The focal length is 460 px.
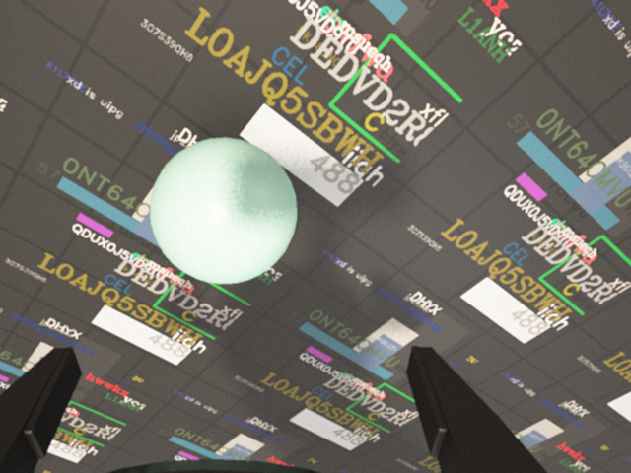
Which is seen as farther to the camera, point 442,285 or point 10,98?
point 442,285

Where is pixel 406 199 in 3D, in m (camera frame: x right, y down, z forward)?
(0.050, -0.020, 0.258)

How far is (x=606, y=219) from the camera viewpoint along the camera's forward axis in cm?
27.2

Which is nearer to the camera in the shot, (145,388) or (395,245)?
(395,245)

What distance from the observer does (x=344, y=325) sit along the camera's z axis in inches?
12.29

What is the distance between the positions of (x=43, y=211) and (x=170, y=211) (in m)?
0.11

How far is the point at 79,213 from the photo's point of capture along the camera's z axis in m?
0.25

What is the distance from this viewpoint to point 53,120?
22.2 cm

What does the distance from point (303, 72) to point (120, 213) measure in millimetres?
129

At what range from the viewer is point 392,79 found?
220 mm

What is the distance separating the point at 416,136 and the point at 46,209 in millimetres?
207

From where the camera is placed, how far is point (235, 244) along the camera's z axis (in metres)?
0.19

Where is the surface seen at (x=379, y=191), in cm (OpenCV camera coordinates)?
(3.5, -2.4, 25.5)

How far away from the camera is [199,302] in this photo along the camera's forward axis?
0.969 ft

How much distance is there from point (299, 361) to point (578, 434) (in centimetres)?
24.4

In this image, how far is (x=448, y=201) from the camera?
0.26 m
